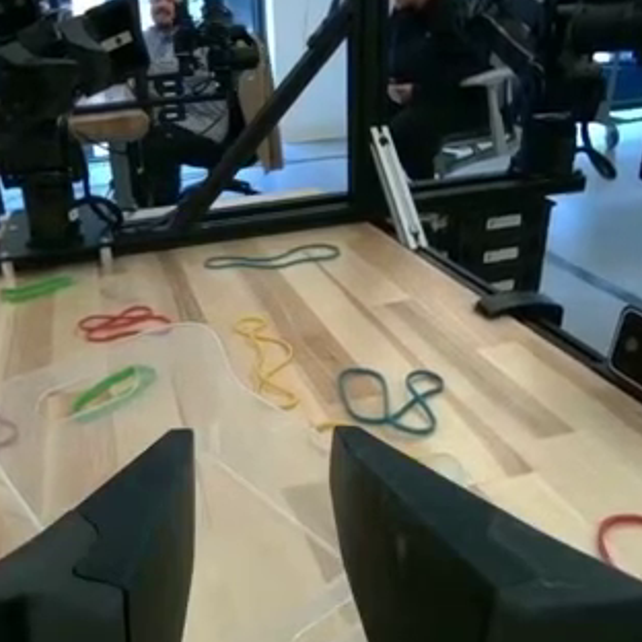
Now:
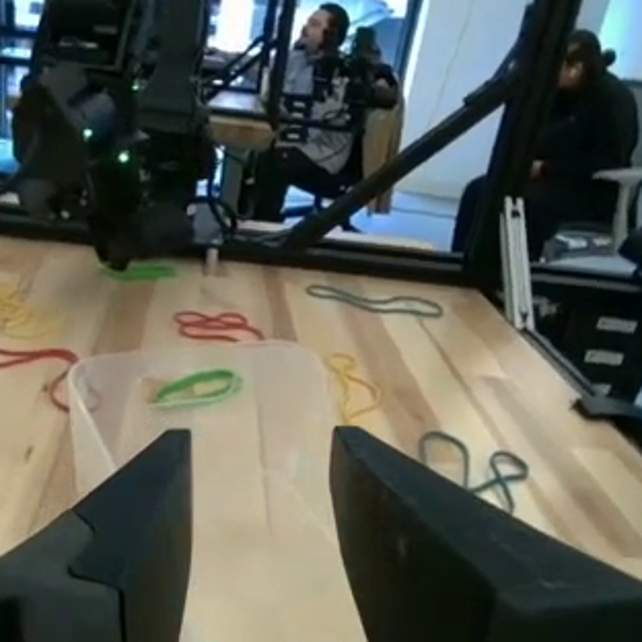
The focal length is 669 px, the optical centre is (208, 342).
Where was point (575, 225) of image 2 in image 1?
[456, 136]
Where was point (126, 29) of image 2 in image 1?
moved
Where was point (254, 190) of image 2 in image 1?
[146, 178]
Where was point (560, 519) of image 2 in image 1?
[480, 420]
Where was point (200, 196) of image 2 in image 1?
[79, 199]
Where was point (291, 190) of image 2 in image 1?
[184, 169]
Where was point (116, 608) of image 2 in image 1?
on the gripper
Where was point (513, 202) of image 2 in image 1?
[379, 131]
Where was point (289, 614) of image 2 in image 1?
[238, 585]
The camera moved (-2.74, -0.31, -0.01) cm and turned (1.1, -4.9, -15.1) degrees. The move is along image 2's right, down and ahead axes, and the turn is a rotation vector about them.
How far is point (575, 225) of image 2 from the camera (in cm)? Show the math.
Same point in image 1: (456, 136)
Lens distortion: small
Without the rotation = (456, 136) rotated by (-1.1, 4.9, 15.1) degrees = (567, 224)
Parallax in x = 567 - 575 = -8 px, too small to triangulate
Depth ≈ 243.8 cm
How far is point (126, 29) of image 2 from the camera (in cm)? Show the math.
Same point in image 1: it moved, so can't triangulate
Depth ≈ 49.6 cm
